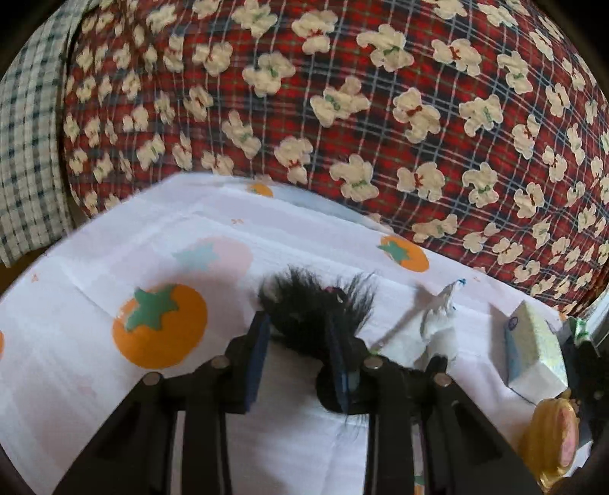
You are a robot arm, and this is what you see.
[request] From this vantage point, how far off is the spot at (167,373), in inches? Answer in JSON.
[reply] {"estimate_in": 5.0}
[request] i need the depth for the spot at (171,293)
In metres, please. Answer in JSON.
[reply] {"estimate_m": 0.183}
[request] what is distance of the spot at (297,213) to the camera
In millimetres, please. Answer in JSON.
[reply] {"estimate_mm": 352}
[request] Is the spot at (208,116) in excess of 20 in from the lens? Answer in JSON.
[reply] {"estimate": false}
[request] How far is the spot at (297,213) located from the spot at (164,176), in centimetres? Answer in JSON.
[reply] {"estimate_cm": 31.4}
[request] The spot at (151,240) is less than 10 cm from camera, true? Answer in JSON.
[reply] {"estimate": false}
